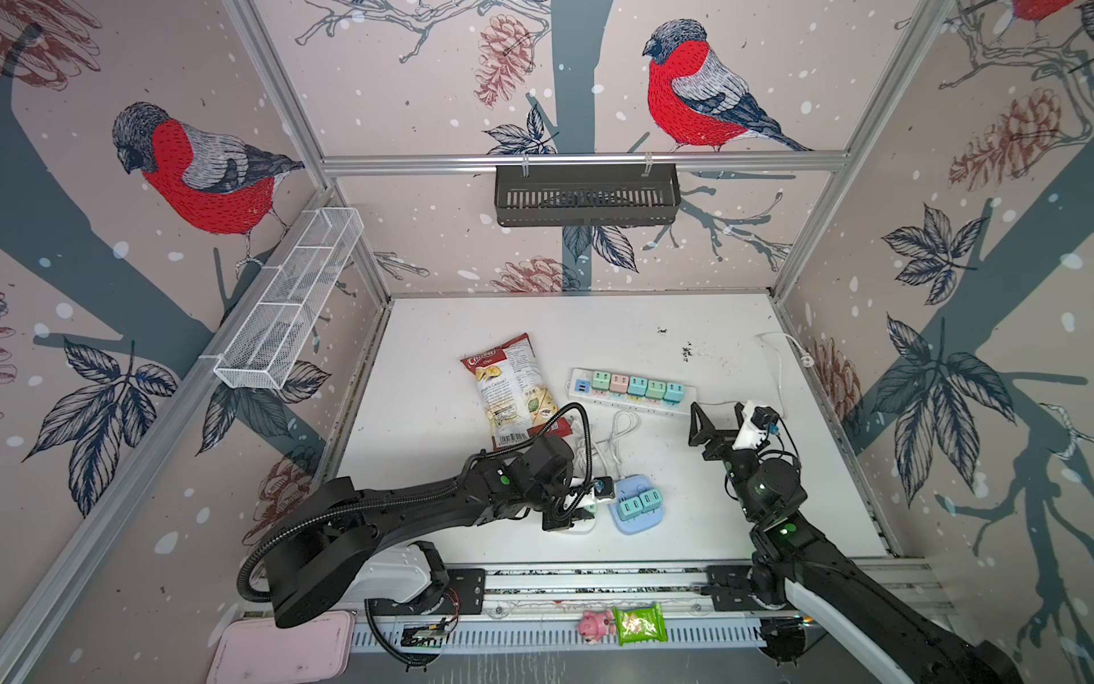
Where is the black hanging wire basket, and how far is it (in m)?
(527, 195), 0.956 m
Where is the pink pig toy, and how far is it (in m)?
(592, 626), 0.690 m
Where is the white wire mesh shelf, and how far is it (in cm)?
(262, 352), 71.5 cm
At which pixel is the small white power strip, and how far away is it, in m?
(612, 329), 1.127 m
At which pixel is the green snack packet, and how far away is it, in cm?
(633, 625), 70.0 cm
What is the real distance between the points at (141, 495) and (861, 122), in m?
1.384
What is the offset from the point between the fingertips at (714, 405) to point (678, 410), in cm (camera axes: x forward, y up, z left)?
14.9, -3.8, 2.7
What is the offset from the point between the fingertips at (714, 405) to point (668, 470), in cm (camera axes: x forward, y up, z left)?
9.0, -15.7, 6.6
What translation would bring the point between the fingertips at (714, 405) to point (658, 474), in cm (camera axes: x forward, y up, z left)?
8.3, -16.3, 9.0
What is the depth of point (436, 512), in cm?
51.0
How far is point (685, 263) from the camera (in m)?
1.203
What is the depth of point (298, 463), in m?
0.891
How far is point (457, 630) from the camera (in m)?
0.718
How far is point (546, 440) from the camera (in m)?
0.649
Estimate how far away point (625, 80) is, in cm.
85.2
